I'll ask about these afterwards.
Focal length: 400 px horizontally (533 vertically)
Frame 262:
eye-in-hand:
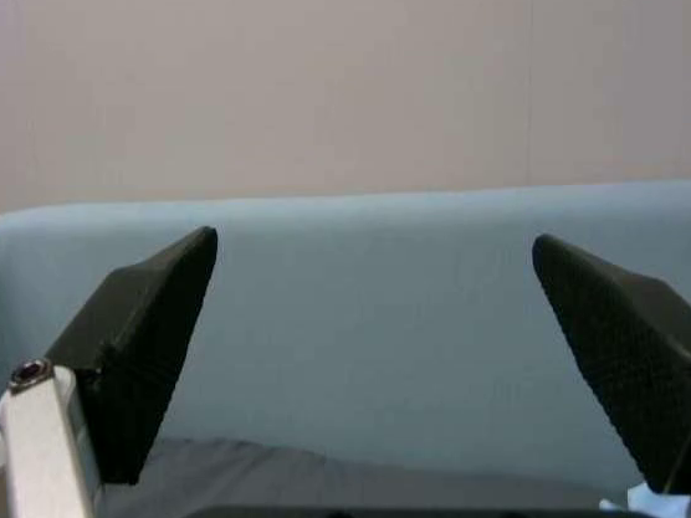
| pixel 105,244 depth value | 48.5 cm |
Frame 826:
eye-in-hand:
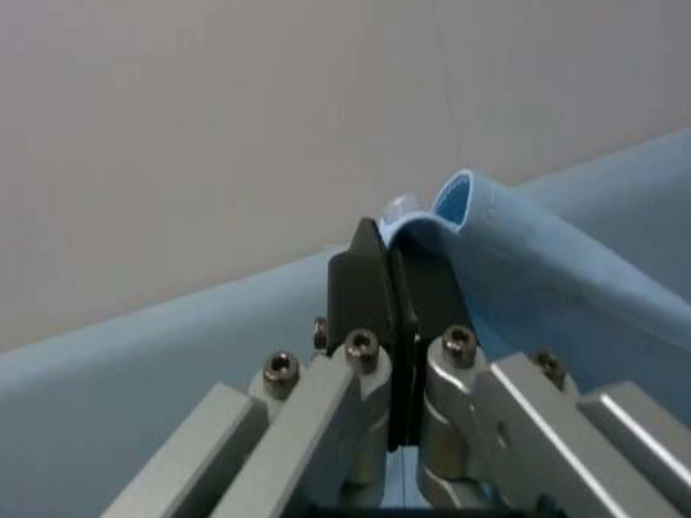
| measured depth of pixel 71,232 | 77.1 cm |
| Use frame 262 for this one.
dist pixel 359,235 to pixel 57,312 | 40.4 cm |
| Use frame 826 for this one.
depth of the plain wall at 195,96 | 69.5 cm |
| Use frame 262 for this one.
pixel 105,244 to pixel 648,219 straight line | 57.6 cm |
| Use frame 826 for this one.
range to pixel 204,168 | 72.5 cm |
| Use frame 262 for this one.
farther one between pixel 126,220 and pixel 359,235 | Pixel 126,220 |
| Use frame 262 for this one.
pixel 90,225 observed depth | 49.2 cm |
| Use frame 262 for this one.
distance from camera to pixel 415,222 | 40.1 cm |
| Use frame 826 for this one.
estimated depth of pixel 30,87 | 70.9 cm |
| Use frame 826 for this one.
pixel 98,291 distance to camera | 79.7 cm |
